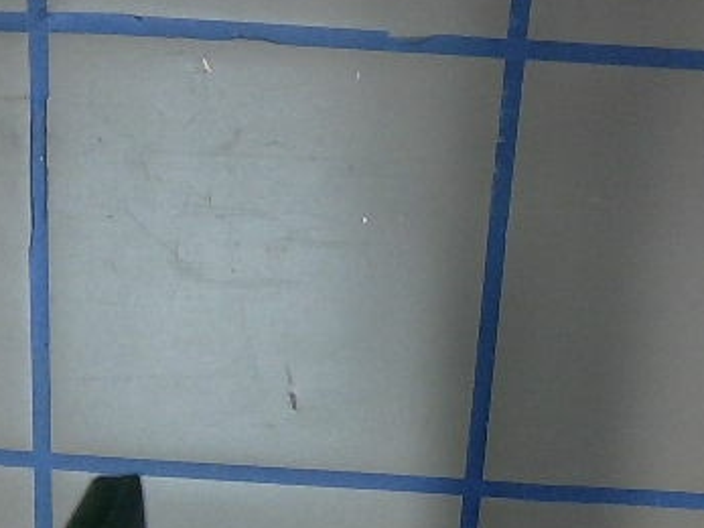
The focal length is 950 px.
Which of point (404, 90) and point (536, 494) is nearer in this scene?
point (404, 90)

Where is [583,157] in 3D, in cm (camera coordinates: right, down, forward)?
(11.9, -5.5, 48.9)

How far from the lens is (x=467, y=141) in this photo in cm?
48.9

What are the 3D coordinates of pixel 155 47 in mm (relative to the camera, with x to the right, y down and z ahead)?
(-100, -110, 482)

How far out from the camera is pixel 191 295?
1.684 ft

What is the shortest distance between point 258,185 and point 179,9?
0.097 meters

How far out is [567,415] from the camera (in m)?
0.523

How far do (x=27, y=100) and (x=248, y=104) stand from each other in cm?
11.4

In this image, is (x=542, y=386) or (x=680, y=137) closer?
(x=680, y=137)

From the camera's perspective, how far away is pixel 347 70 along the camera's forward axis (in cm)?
48.2

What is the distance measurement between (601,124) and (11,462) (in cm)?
37.3

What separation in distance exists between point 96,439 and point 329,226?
0.180m

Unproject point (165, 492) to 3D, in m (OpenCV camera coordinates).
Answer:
(-0.106, 0.130, 0.541)

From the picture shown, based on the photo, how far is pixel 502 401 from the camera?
0.522 meters

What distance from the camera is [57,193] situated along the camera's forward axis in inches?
19.76

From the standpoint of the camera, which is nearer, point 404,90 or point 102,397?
point 404,90

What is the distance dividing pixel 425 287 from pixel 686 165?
0.149m

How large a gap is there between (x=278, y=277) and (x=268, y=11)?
13.8cm

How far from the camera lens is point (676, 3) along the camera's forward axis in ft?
1.538

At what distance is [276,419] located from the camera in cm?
52.9

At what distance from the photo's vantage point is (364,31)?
0.477m
